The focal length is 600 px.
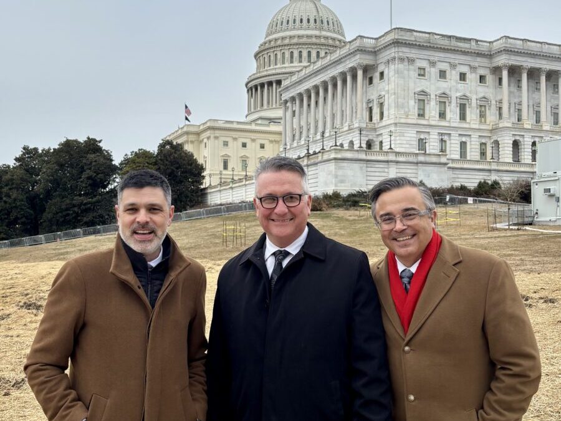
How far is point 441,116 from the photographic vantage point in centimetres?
7731

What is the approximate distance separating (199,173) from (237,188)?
17.4 feet

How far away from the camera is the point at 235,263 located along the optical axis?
5395 mm

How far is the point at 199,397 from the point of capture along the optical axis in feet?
16.9

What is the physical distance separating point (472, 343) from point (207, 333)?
8898 millimetres

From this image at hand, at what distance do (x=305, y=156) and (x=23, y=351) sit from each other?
176 feet

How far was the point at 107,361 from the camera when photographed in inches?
189

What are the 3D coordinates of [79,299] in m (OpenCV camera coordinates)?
(-1.61, 0.71, 4.80)

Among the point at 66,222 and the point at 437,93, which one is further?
the point at 437,93

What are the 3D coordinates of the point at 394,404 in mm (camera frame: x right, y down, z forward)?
(917, 1562, 4832)

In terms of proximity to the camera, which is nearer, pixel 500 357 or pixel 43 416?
pixel 500 357

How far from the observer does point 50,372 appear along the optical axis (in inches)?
182

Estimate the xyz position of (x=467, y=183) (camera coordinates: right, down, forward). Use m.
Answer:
(20.71, -2.97, 66.50)

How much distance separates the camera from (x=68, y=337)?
473cm

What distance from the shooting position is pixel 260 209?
5.14 m

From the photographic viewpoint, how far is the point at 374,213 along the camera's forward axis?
5.36 meters

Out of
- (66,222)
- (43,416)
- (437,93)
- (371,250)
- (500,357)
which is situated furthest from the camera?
(437,93)

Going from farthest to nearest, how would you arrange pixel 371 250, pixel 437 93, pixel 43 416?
pixel 437 93 > pixel 371 250 > pixel 43 416

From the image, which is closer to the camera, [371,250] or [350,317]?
[350,317]

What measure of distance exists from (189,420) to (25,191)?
6839 cm

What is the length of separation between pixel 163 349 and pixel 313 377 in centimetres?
124

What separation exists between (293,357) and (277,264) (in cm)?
78

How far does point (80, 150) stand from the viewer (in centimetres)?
6619
